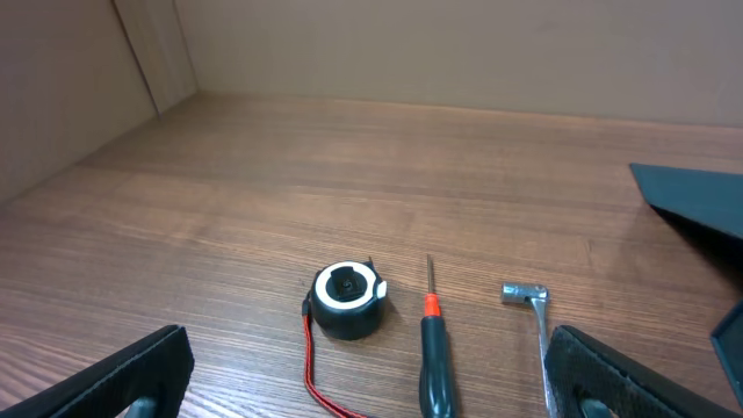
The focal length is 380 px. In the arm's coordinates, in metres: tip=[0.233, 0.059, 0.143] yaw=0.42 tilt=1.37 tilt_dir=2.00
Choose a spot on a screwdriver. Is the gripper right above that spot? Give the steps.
Screwdriver: pixel (437, 389)
Where the gripper would land: below the image
Offset right in the image ≈ 0.034 m
Offset up in the image ≈ 0.056 m
Image right, in the arm's axes = (cos(yaw), sin(yaw)) = (cos(0.42), sin(0.42)) = (0.913, 0.408)
Image up, in the arm's axes = (-sin(yaw), cos(yaw)) = (-0.408, 0.913)
Move = offset right * image right + offset up * image up = 0.034 * (0.913, 0.408) + 0.056 * (-0.408, 0.913) = (0.008, 0.065) m
Target = tip + move = (0.233, 0.059) + (0.008, 0.065) = (0.241, 0.124) m
Distance to move = sqrt(0.008^2 + 0.065^2) = 0.065 m
Lined up (within 0.02 m)? 0.065 >= 0.02, so no
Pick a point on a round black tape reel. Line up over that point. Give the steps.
Round black tape reel: pixel (350, 288)
Where the gripper would land: below the image
Offset right in the image ≈ -0.021 m
Offset up in the image ≈ 0.127 m
Image right, in the arm's axes = (cos(yaw), sin(yaw)) = (cos(0.42), sin(0.42)) = (0.913, 0.408)
Image up, in the arm's axes = (-sin(yaw), cos(yaw)) = (-0.408, 0.913)
Move = offset right * image right + offset up * image up = -0.021 * (0.913, 0.408) + 0.127 * (-0.408, 0.913) = (-0.071, 0.107) m
Target = tip + move = (0.233, 0.059) + (-0.071, 0.107) = (0.162, 0.166) m
Distance to move = sqrt((-0.071)^2 + 0.107^2) = 0.128 m
Lined up before the move (within 0.02 m)? 0.128 >= 0.02, so no
